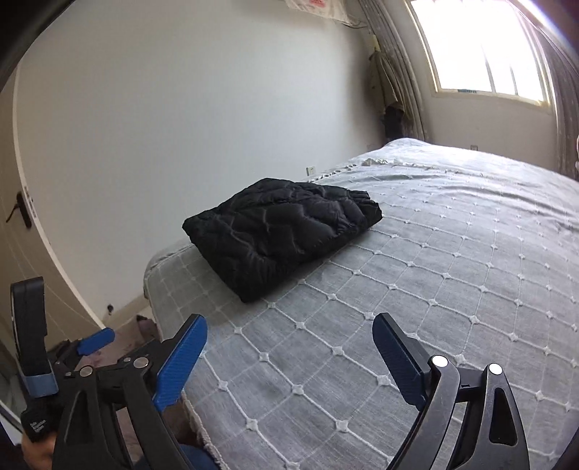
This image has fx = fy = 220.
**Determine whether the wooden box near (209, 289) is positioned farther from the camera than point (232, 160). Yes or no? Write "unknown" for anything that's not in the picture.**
unknown

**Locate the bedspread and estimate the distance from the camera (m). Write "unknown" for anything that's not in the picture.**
(434, 289), 0.276 m

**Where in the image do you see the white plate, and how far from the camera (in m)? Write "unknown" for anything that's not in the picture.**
unknown

